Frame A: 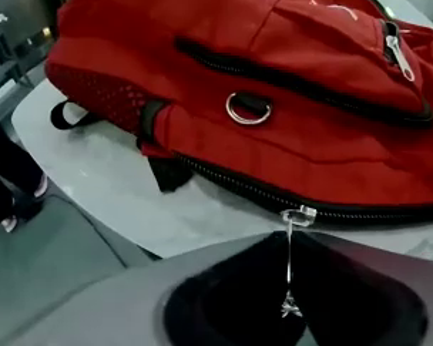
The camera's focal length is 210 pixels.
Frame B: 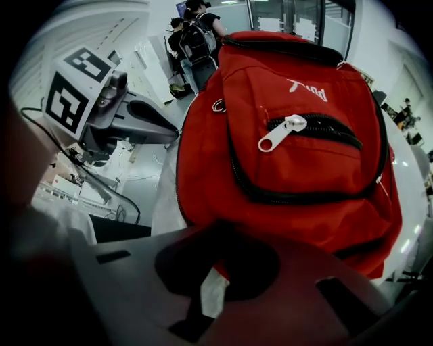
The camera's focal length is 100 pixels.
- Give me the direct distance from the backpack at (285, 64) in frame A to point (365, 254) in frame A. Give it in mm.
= 110
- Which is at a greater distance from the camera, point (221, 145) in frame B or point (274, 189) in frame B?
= point (221, 145) in frame B
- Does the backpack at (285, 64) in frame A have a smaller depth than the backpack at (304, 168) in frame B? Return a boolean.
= false
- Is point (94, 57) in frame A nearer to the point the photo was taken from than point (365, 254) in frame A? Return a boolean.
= false
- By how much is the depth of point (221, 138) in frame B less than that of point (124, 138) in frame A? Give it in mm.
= 54
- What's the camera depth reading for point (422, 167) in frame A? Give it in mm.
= 106
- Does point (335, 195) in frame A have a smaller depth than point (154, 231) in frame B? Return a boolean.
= true
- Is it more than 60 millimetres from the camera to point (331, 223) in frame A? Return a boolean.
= true
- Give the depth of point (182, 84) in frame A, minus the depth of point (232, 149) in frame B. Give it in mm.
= 28
